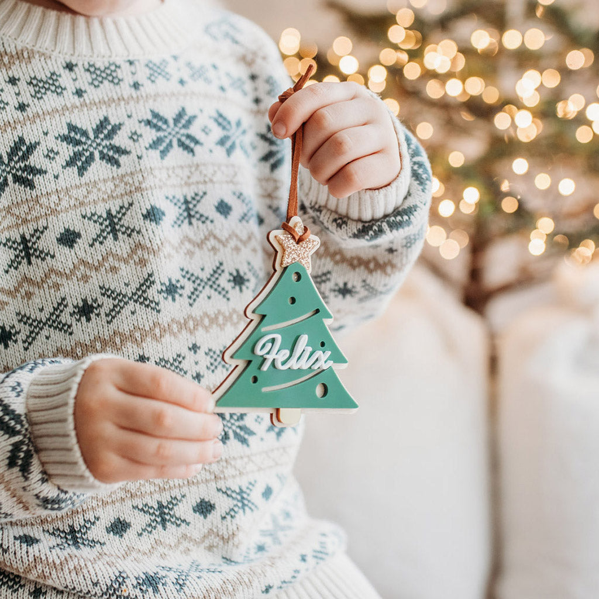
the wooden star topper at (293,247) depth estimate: 18.0 in
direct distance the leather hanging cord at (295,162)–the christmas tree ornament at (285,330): 3.4 in
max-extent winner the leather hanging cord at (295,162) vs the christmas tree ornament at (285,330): The christmas tree ornament
